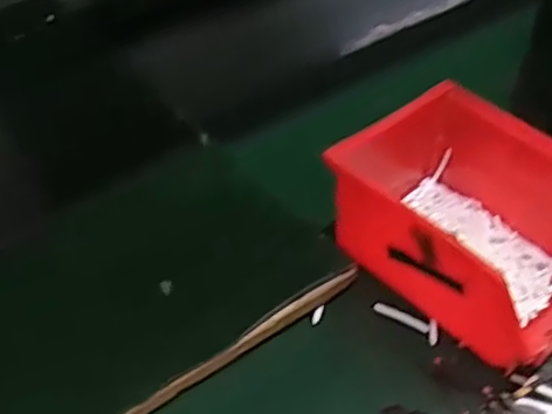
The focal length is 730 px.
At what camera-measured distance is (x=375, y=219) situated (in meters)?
0.381

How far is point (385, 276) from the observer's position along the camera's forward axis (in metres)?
0.404

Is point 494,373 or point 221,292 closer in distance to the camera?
point 494,373

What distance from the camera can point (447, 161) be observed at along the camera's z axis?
45.1cm

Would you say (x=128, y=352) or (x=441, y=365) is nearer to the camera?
(x=441, y=365)

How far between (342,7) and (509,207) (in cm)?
50.8

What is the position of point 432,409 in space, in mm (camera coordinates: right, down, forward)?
(76, 99, 350)

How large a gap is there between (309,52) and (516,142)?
518mm

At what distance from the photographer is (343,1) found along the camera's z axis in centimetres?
86.9

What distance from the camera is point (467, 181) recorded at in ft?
1.463

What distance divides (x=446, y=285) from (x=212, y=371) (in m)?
0.124

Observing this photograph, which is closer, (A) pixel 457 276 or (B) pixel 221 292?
(A) pixel 457 276

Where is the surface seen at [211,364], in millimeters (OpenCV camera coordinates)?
(-32, 77, 359)

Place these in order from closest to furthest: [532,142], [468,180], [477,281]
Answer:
[477,281] < [532,142] < [468,180]

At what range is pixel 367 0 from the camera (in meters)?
0.855

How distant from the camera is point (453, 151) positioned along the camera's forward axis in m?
0.445

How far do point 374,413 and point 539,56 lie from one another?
25.5 cm

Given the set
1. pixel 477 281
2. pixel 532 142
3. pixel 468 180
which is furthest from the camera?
pixel 468 180

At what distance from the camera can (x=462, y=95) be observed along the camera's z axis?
0.425 m

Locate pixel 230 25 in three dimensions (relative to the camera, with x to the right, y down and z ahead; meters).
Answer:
(-0.055, -0.224, 0.896)

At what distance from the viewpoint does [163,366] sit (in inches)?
16.54

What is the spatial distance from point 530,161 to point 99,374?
271 millimetres

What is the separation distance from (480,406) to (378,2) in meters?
0.604
